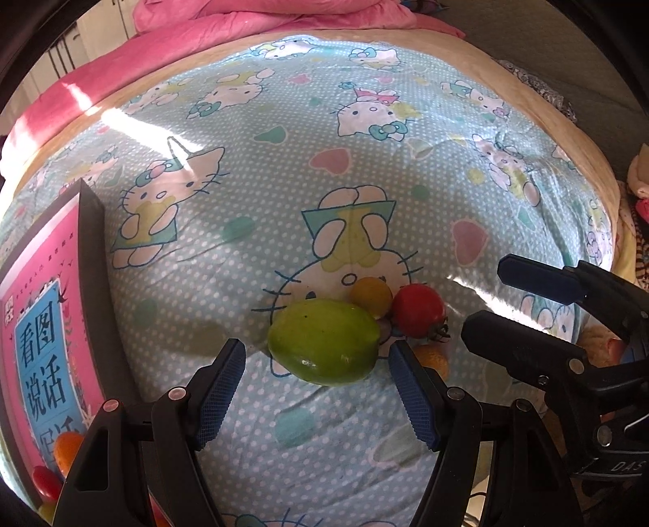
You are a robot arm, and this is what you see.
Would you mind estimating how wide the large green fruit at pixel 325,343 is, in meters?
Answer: 0.051 meters.
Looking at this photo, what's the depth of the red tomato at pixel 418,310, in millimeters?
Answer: 119 millimeters.
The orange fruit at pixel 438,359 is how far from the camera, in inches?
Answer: 4.4 inches.
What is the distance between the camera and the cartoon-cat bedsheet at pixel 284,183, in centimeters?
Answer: 16.9 centimeters.
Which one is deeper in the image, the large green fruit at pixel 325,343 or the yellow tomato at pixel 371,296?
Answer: The yellow tomato.
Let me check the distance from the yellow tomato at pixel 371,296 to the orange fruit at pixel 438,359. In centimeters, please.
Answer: 4.9 centimeters.
